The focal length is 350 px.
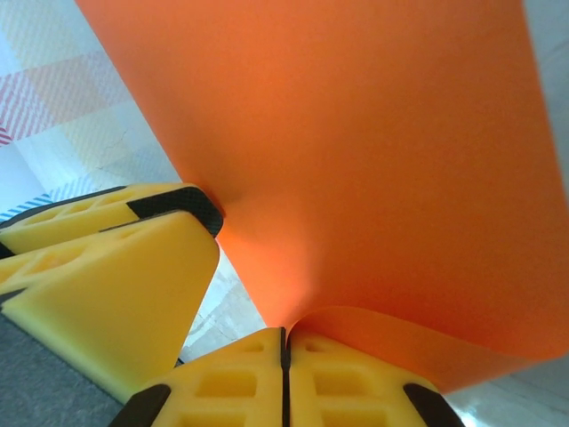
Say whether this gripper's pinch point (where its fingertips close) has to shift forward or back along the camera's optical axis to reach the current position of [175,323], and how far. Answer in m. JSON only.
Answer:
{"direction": "back", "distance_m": 0.018}

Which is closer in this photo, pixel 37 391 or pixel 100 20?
pixel 37 391

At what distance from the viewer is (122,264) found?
0.069 m

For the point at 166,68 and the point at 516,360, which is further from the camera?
the point at 166,68

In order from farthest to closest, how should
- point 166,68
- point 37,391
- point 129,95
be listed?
point 129,95 → point 166,68 → point 37,391

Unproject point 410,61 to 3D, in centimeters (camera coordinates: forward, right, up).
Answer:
(4.7, 1.7, 2.0)

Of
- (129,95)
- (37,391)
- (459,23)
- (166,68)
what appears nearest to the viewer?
(459,23)

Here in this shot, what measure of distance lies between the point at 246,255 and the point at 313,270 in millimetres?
31

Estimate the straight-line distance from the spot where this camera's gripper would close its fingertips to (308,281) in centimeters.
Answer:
1.8

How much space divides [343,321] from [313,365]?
1.7 centimetres

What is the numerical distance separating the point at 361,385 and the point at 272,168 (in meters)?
0.049

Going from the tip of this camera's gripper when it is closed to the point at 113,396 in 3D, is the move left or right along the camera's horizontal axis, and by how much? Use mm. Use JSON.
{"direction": "left", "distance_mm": 33}

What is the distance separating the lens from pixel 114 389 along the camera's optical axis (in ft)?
0.211

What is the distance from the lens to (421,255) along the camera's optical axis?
6.2cm

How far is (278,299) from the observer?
11.2 centimetres

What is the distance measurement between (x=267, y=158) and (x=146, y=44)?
0.046 metres

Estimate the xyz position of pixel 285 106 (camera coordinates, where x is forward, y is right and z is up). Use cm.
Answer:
(6.7, 0.1, 2.1)

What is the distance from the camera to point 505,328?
5.7 cm

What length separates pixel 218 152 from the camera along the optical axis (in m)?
0.093

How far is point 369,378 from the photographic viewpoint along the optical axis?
0.065m

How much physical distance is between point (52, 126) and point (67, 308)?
8.83 inches

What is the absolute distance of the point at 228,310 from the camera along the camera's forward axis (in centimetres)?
16.5

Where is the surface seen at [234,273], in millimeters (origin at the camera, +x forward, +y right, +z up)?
(134, -18, -23)

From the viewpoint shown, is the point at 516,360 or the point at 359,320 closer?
the point at 516,360

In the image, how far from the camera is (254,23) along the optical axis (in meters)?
0.062

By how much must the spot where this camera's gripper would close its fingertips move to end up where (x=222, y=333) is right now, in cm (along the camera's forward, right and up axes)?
(10.3, -3.4, -3.2)
